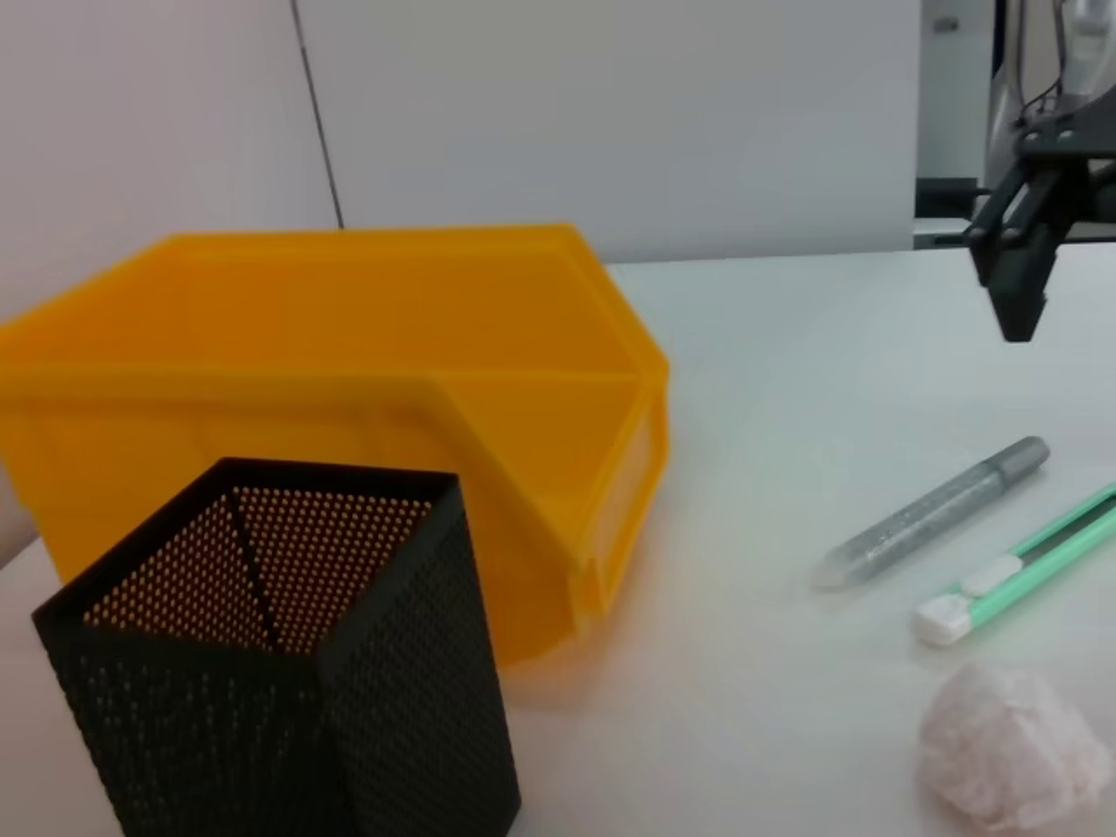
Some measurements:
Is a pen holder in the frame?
Yes
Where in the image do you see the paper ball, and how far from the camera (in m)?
column 1012, row 743, 0.270 m
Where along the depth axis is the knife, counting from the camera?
0.367 m
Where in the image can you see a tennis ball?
I can't see the tennis ball here.
